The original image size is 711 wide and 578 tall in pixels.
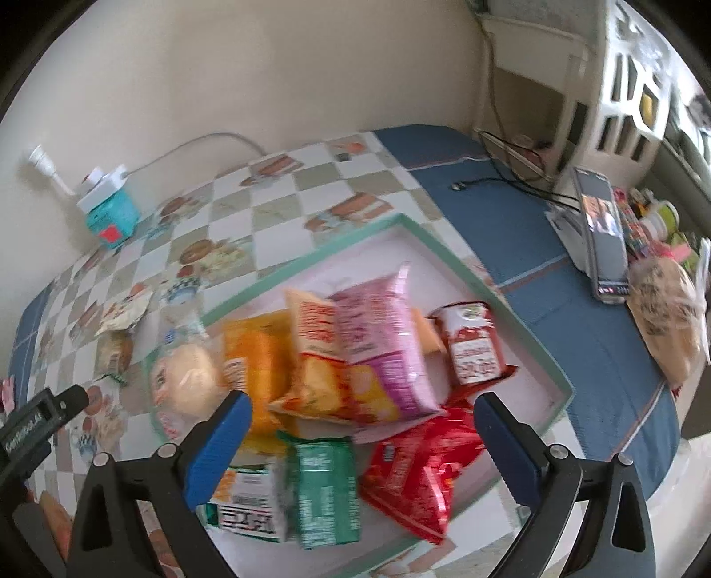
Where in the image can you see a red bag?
[417,476]

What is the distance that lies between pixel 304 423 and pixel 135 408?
0.20 metres

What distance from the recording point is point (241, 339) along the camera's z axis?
183 mm

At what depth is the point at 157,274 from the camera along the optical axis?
0.29 meters

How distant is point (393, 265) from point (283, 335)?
4.99 inches

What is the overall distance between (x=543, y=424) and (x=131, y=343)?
1.366ft

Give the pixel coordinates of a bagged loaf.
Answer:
(667, 311)

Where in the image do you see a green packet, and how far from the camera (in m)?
(321,489), 0.134 m

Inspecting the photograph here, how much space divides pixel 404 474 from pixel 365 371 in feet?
0.20

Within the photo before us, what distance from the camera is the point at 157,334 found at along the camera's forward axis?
24.0 cm

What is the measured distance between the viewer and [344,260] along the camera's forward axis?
0.858 feet

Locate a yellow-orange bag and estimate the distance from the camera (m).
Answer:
(320, 355), 0.173 m

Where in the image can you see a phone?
(599, 231)

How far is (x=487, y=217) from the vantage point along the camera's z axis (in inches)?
11.58

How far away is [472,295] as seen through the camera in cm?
22.6

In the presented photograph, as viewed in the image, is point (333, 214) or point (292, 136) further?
point (292, 136)

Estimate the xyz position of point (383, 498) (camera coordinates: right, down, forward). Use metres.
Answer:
(0.013, 0.107, 0.132)

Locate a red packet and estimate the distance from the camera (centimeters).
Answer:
[473,344], 18.5 centimeters

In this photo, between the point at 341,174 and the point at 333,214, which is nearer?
the point at 333,214

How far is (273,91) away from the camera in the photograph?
32.0 centimetres

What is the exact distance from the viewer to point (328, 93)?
35.4 centimetres

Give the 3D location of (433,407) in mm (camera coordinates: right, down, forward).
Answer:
(40, 51, 139)

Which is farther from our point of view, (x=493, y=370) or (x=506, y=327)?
(x=506, y=327)
